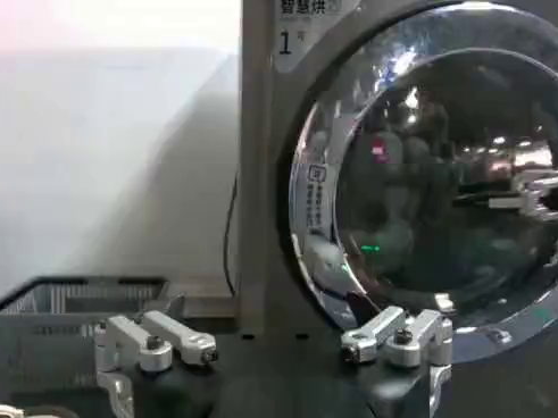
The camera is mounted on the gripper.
<question>What is the depth value of the door at (311,193)?</question>
<answer>56.5 cm.</answer>
<question>I'd like the distance from the camera to pixel (213,302).</question>
<answer>143.9 cm.</answer>
<question>pixel (126,36) further from lens than pixel (506,336)</question>
<answer>Yep.</answer>
<question>how much farther is pixel (107,50) compared to pixel (277,73)</question>
<answer>66.7 cm.</answer>
<question>Estimate the camera's range to pixel (397,228).</question>
<answer>64.6 cm.</answer>
<question>I need to know if pixel (524,57) is closer than 31 cm to the camera.</question>
<answer>Nope.</answer>
